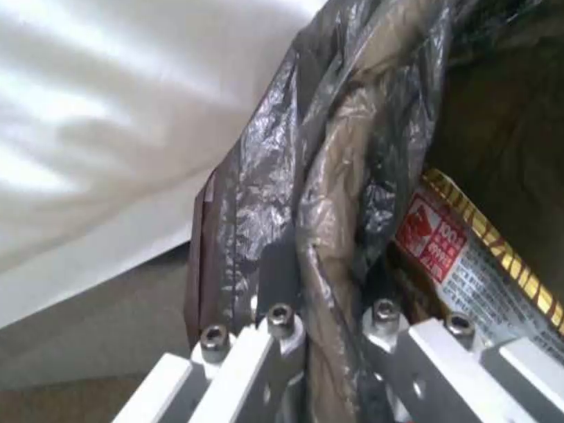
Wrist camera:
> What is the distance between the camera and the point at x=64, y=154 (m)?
Depth: 0.188 m.
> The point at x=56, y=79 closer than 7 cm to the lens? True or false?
false
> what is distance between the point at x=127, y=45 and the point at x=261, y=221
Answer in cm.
Around 9.7 cm.
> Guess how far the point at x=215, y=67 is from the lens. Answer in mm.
About 185 mm.
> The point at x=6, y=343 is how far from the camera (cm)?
The point at x=6, y=343 sits about 41.5 cm away.
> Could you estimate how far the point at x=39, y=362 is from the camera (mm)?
It's about 447 mm away.
